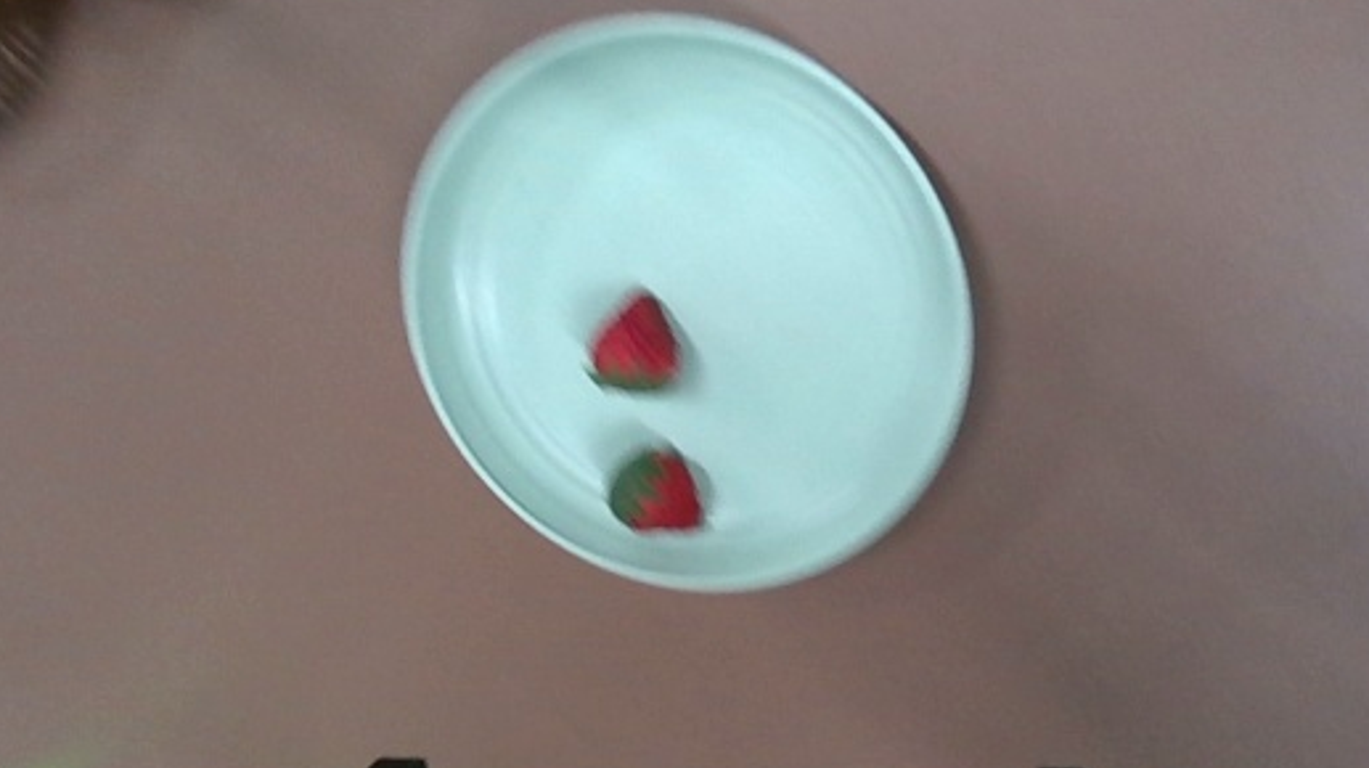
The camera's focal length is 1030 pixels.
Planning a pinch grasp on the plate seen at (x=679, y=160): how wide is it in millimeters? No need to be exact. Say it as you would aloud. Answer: two hundred millimetres
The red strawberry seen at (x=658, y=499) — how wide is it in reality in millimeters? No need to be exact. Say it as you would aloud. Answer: thirty millimetres
